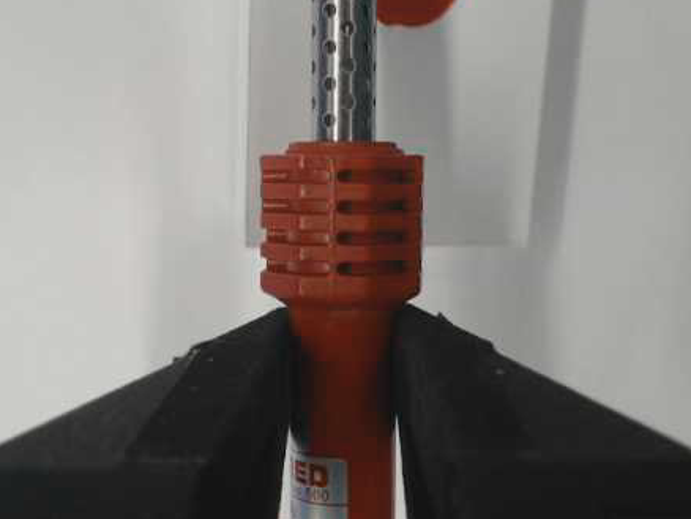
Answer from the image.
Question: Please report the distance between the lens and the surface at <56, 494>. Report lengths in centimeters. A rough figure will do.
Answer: 8 cm

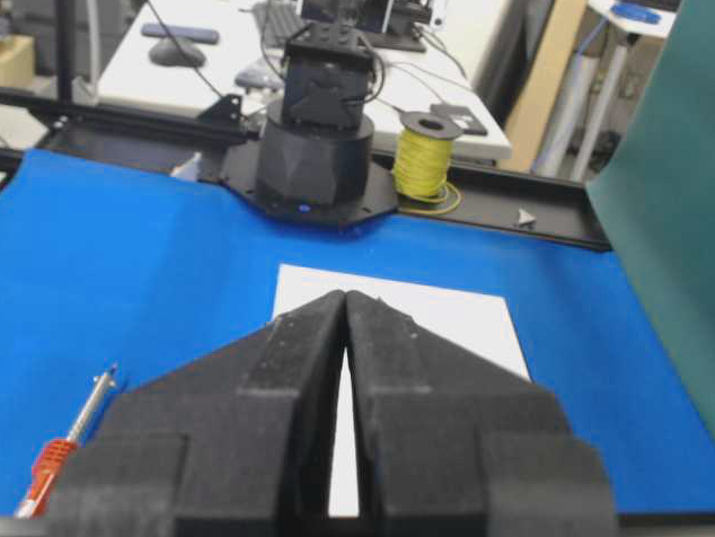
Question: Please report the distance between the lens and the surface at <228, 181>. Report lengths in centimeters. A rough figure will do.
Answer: 79 cm

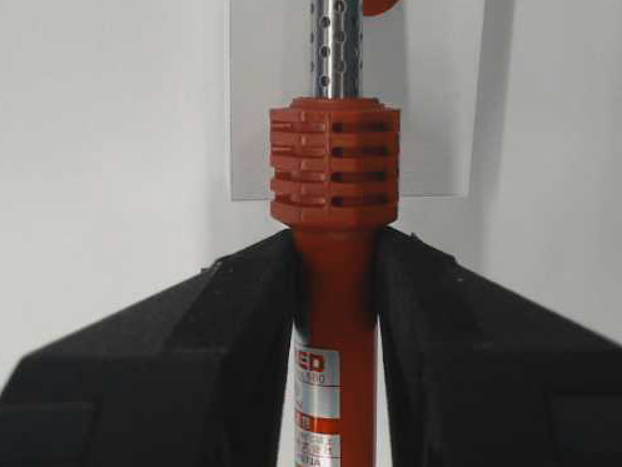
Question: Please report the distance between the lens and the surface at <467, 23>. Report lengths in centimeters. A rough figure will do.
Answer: 18 cm

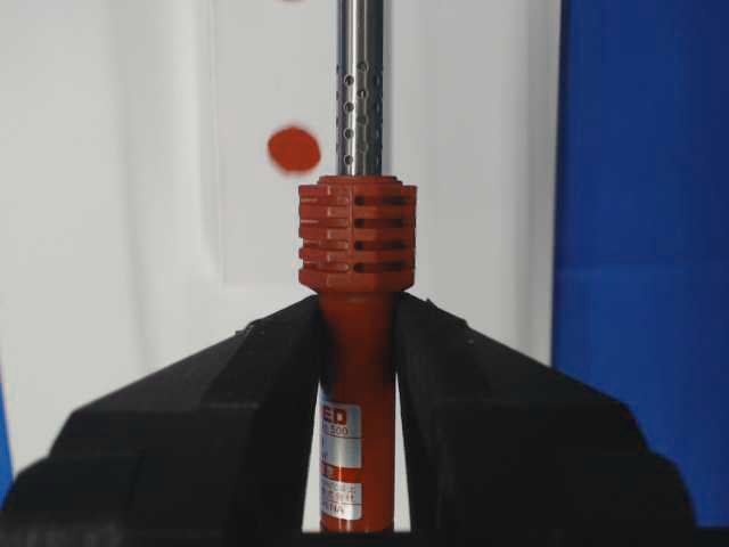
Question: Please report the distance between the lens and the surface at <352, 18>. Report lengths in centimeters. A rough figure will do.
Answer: 15 cm

